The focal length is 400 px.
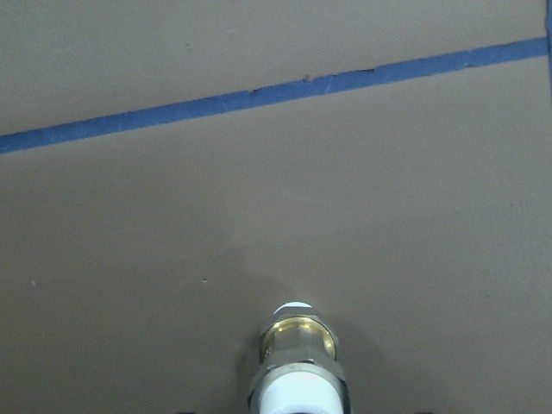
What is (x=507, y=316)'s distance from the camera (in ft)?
0.77

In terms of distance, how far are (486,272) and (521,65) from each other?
0.12 metres

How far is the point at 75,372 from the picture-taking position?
24.1 cm

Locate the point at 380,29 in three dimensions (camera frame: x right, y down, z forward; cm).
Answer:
(5.6, -9.7, 21.6)

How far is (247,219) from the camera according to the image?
22.9 cm

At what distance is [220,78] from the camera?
220 millimetres

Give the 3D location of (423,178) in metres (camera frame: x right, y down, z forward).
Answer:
(0.082, -0.017, 0.225)

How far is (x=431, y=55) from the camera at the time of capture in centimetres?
21.7

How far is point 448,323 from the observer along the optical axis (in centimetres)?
23.4

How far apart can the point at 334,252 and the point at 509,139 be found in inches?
4.54

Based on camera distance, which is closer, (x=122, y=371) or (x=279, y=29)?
(x=279, y=29)

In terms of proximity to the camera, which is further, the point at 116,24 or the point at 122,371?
the point at 122,371

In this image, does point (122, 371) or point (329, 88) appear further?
point (122, 371)

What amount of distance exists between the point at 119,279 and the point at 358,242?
14.0cm

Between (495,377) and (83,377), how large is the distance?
247mm

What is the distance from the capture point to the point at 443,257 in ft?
0.75

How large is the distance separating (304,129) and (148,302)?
0.14 m

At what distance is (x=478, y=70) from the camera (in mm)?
218

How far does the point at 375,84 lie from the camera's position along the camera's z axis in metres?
0.22

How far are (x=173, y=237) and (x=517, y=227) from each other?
0.20 meters

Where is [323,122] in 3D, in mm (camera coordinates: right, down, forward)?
(26, -48, 222)
